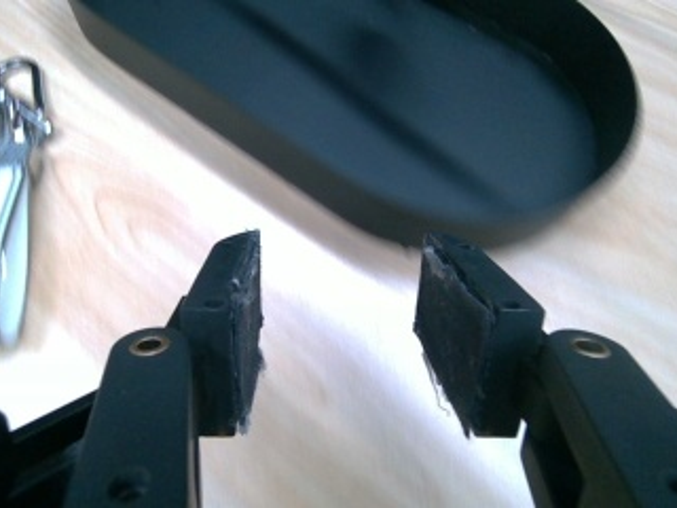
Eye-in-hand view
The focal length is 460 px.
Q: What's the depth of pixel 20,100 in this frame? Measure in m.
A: 0.191 m.
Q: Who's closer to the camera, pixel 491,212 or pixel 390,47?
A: Pixel 491,212.
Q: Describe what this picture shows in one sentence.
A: Two black gripper fingers with worn pads are held open over a pale wood-grain surface, with a dark, round-ended tray above them and some shiny metal items at the left edge.
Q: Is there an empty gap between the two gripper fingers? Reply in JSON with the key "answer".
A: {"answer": "yes"}
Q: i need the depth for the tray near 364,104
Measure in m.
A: 0.219 m.
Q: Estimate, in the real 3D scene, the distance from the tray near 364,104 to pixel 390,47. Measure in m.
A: 0.042 m.
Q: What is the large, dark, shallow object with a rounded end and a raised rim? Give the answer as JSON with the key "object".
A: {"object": "tray"}
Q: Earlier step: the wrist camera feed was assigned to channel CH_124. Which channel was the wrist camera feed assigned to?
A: Channel CH_124
